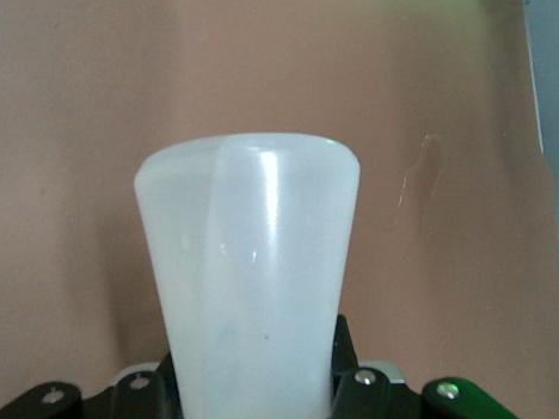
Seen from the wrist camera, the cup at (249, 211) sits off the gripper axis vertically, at 5.5 centimeters up.
